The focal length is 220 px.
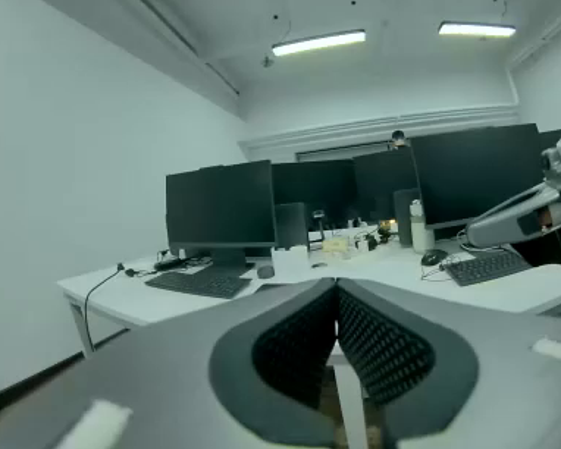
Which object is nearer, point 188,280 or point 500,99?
point 188,280

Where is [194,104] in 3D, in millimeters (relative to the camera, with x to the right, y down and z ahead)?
(-1274, -1593, 2796)

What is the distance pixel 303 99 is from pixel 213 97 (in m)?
1.584

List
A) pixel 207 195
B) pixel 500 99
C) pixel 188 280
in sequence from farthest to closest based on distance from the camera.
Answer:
pixel 500 99
pixel 207 195
pixel 188 280

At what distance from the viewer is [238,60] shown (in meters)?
3.287

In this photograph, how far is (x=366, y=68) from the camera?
9.963 ft

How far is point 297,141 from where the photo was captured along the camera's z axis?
3.736m

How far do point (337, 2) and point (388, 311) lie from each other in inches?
136.70

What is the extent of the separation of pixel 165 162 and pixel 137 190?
1.656 feet

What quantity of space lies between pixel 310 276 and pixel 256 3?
332.0 centimetres

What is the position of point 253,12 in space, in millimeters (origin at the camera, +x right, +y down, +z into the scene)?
(-547, -2825, 2202)

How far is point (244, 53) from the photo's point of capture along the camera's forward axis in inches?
121.53

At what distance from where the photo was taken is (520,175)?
0.464 m

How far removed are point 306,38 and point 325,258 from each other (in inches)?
104.47

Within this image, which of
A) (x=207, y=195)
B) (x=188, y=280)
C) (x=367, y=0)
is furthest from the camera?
(x=367, y=0)

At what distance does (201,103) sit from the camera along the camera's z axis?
9.666 ft

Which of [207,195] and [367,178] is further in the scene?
[367,178]

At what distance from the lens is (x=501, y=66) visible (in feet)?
6.535

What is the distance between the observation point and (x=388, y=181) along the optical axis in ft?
3.317

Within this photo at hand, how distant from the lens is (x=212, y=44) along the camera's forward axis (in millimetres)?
2852

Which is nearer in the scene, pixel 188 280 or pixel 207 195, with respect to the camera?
pixel 188 280

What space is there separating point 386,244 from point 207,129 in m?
3.006

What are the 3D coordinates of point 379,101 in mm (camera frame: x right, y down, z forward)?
(1624, -2034, 3051)
